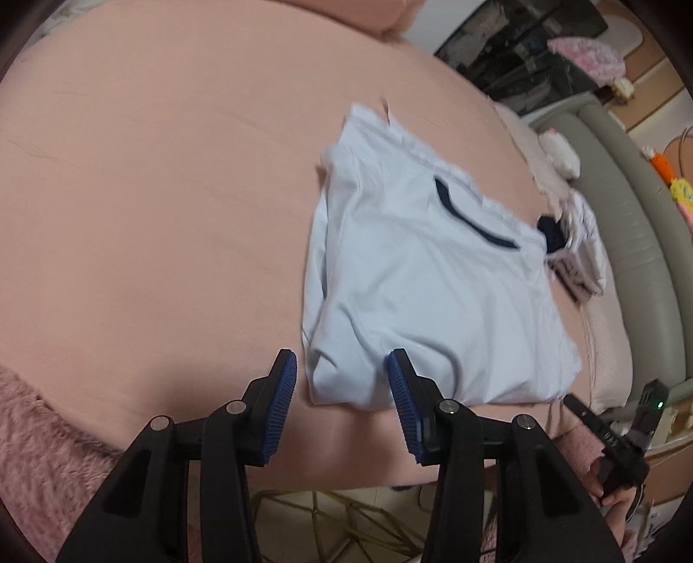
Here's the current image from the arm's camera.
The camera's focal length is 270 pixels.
Between pixel (284,131) and pixel (246,322), how far is it in centimetres?
about 16.3 cm
So how far away from us is the pale blue shirt located at (433,277) in this picture in centimetres?
about 17.5 cm
